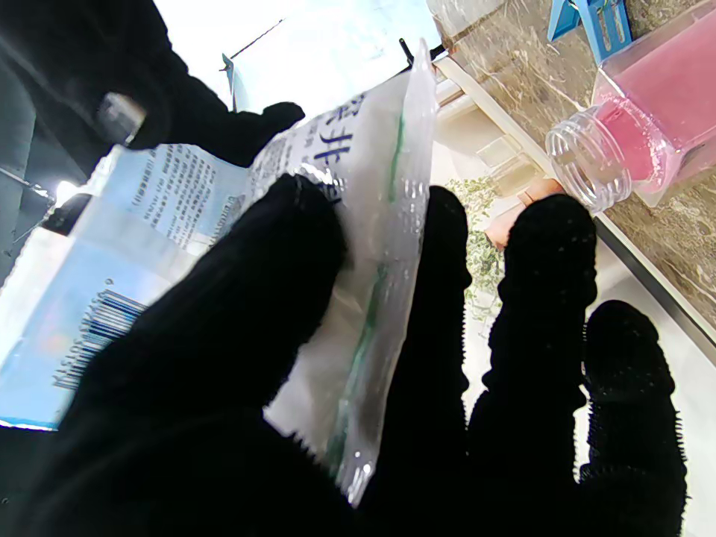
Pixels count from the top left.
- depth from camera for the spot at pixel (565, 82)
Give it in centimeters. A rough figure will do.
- 44 cm
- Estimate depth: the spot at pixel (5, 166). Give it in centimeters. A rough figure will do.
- 292 cm
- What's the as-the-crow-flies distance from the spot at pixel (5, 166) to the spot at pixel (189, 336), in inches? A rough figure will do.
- 147 in
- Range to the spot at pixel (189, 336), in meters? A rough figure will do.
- 0.06 m
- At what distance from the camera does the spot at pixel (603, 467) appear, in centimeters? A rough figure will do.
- 10 cm
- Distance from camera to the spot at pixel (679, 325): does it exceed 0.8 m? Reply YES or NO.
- NO
